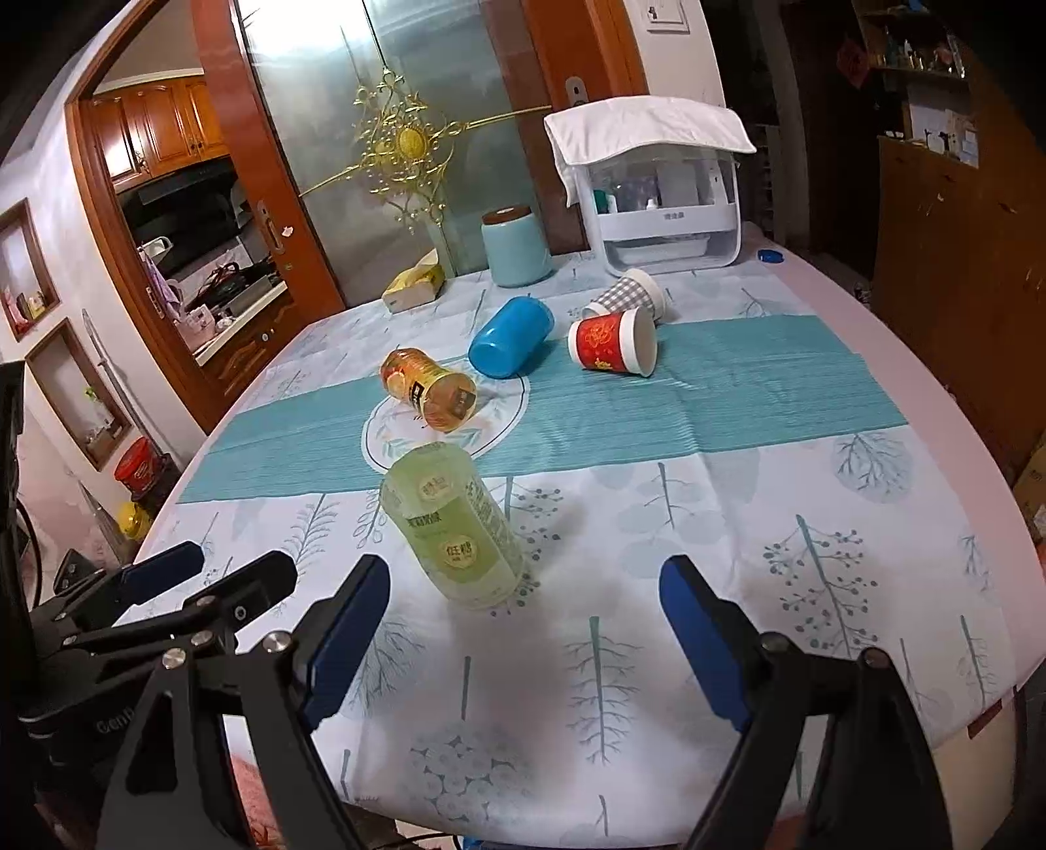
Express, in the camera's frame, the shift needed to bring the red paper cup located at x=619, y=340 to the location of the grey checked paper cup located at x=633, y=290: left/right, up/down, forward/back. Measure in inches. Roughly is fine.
right: 1, up: 3 and forward: 2
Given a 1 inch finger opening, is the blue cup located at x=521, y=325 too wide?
yes
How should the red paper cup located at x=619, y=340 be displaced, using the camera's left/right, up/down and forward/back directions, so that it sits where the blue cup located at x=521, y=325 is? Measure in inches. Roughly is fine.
left: 4, up: 1 and forward: 3
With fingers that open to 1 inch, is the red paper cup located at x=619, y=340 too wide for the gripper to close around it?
yes
